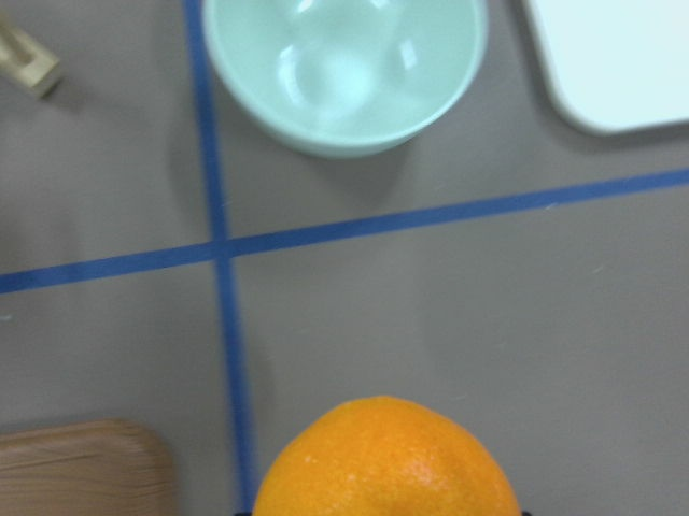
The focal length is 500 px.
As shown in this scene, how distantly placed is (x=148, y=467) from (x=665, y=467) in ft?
0.95

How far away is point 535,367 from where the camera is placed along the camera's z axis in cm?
28.7

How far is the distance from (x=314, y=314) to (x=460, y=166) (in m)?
0.12

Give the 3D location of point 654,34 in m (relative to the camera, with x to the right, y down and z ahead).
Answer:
(0.208, -0.152, 0.334)

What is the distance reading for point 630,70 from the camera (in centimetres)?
32.6

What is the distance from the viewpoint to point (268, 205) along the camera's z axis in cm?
28.3

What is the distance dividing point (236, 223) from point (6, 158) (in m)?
0.13

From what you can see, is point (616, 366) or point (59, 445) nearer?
point (59, 445)

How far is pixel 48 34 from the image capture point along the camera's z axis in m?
0.28

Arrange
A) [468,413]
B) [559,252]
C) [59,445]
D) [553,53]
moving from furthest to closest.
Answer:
1. [553,53]
2. [559,252]
3. [468,413]
4. [59,445]

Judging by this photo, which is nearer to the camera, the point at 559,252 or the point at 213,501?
the point at 213,501

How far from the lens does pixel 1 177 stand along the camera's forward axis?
0.27 m

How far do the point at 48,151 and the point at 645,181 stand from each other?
354mm

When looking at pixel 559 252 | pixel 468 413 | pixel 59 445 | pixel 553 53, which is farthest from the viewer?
pixel 553 53

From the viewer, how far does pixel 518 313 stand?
0.954 ft

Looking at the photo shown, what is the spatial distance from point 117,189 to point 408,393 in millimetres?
196

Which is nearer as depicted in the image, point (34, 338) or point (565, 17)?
point (34, 338)

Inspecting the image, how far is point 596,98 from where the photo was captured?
31.8cm

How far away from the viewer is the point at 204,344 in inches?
10.45

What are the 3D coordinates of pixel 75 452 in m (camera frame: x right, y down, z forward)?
(-0.134, 0.096, 0.248)

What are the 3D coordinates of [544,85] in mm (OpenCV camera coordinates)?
(127, -111, 318)

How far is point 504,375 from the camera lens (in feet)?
0.93

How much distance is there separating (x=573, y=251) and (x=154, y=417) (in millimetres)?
255
